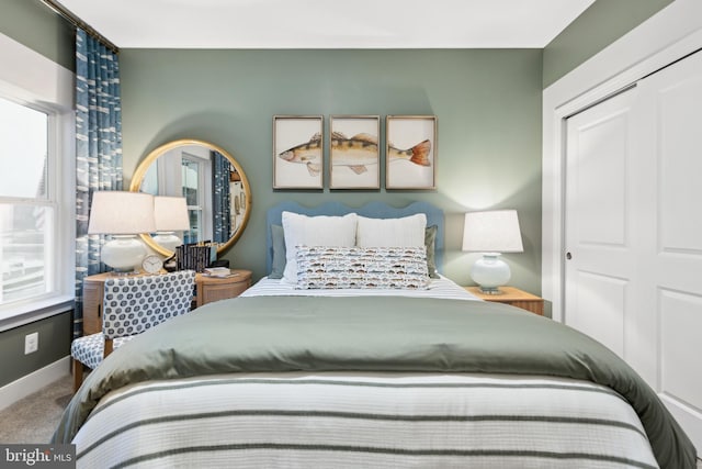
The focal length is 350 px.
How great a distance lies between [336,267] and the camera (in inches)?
86.9

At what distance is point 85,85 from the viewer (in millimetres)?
2625

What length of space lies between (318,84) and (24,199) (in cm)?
232

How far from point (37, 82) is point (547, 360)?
131 inches

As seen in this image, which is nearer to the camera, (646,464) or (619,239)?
(646,464)

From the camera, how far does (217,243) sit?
3027mm

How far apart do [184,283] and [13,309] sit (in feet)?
4.24

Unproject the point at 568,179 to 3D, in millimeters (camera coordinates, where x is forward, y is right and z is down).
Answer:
(2723, 1709, -431)

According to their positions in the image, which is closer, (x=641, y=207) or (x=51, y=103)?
(x=641, y=207)

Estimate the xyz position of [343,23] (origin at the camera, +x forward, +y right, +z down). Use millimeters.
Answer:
(2609, -54, -1585)

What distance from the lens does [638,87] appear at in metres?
2.02

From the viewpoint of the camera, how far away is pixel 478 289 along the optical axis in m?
2.81

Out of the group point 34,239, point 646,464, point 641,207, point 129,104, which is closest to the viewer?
point 646,464

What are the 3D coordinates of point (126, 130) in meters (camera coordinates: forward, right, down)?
(3.02, -1.96, -0.91)

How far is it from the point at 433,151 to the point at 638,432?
238 centimetres

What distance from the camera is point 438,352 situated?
1.06 metres

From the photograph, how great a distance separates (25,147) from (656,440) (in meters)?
3.72

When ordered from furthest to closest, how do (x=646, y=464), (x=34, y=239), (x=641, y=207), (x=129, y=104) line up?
(x=129, y=104) > (x=34, y=239) > (x=641, y=207) > (x=646, y=464)

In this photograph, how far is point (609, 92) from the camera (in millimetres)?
2242

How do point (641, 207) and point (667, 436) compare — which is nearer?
point (667, 436)

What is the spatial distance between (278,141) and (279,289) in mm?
1420

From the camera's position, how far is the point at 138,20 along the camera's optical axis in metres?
2.58

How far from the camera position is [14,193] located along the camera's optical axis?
236cm
